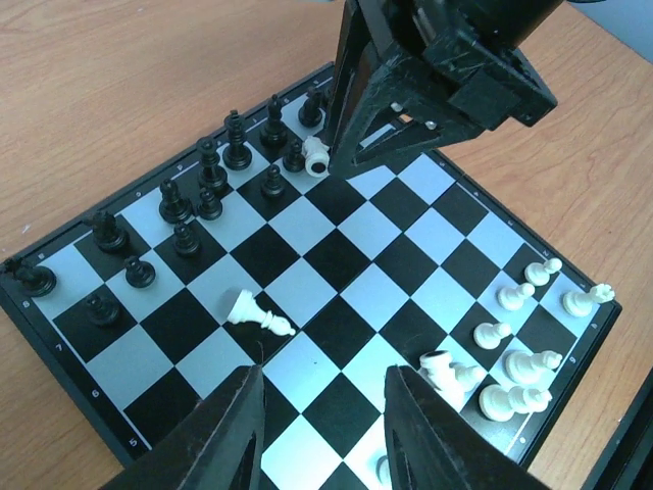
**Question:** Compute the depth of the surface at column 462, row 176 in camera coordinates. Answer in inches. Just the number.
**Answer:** 11.7

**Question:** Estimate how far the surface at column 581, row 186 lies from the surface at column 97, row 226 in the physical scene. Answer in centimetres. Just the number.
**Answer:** 36.1

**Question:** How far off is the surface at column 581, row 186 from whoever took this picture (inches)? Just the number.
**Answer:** 13.1

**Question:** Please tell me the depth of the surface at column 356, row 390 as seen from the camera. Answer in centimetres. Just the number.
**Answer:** 22.0

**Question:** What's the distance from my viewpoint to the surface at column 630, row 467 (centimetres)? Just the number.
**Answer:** 24.6

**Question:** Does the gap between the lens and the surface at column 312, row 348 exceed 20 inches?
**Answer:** No.

